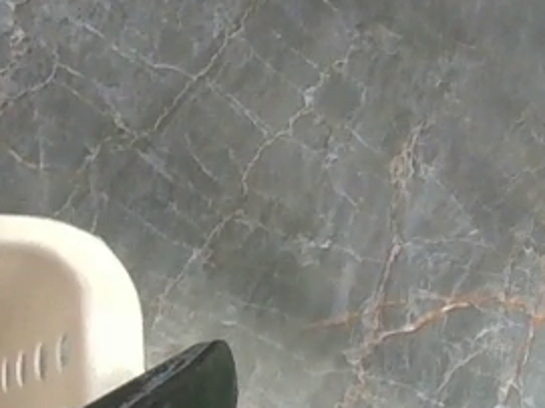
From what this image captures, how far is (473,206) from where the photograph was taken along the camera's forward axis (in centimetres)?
32.0

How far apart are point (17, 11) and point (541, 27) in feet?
0.663

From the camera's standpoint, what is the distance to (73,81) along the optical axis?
0.272 meters

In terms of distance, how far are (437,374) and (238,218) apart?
87 millimetres

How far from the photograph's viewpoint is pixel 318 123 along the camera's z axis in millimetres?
301

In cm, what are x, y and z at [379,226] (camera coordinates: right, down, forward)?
(3.7, 0.8, 30.1)

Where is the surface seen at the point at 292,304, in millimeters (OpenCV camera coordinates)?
(7, 32, 281)

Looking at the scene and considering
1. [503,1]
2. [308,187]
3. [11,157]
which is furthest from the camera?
[503,1]

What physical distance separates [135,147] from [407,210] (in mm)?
94

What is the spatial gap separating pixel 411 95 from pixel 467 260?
6.4cm

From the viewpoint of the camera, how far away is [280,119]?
29.6cm

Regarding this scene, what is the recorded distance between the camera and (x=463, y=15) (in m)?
0.341

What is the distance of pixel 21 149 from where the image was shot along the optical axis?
26.2 centimetres

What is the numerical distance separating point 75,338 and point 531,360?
0.636 ft

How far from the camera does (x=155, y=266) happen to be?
0.268 metres

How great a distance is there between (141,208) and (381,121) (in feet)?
0.298

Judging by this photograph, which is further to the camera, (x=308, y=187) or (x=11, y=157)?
(x=308, y=187)

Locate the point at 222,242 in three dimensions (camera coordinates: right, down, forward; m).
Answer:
(-0.014, 0.012, 0.277)

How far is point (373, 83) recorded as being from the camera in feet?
1.032

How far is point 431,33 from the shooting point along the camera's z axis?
332mm

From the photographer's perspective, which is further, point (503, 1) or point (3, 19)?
point (503, 1)

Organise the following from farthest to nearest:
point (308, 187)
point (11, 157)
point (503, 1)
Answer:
point (503, 1), point (308, 187), point (11, 157)
